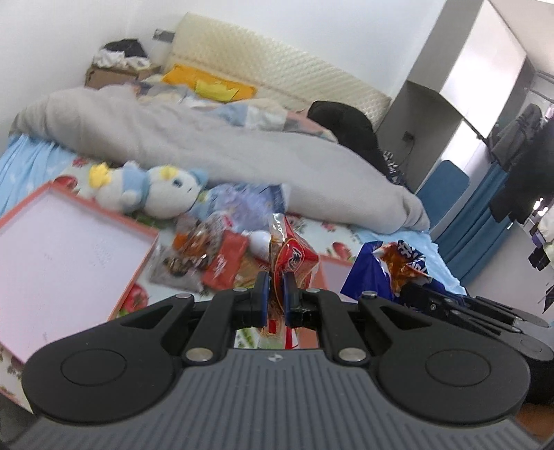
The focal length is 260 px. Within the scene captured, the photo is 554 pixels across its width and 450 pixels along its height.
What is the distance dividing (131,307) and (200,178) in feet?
1.113

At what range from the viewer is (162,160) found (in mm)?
611

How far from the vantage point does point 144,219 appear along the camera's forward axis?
1.705ft

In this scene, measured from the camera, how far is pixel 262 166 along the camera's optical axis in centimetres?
76.8

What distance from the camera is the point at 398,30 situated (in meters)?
1.586

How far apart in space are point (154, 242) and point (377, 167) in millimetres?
1186

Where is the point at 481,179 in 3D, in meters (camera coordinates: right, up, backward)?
(2.037, 0.370, -1.946)

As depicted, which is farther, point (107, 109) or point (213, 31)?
point (213, 31)

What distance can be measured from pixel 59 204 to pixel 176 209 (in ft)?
0.925

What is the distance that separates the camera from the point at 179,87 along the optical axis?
111.9 cm

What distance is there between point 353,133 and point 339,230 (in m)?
0.673

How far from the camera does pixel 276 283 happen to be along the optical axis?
0.146m

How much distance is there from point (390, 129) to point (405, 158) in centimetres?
29.9

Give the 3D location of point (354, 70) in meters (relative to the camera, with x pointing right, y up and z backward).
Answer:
(0.647, 1.213, -1.830)

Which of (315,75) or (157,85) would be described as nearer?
(157,85)

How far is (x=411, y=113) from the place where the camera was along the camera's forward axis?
198.9cm

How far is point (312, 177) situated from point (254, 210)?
32.5 centimetres

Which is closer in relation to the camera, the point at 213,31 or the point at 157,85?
the point at 157,85

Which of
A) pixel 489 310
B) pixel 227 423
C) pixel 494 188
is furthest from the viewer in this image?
pixel 494 188

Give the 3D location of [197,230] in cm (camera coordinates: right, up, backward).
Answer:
(-14.7, -2.5, -47.2)

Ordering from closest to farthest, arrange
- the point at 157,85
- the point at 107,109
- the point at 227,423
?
the point at 227,423 < the point at 107,109 < the point at 157,85

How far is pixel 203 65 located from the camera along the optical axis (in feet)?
5.401

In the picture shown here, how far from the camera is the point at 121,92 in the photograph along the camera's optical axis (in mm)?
774
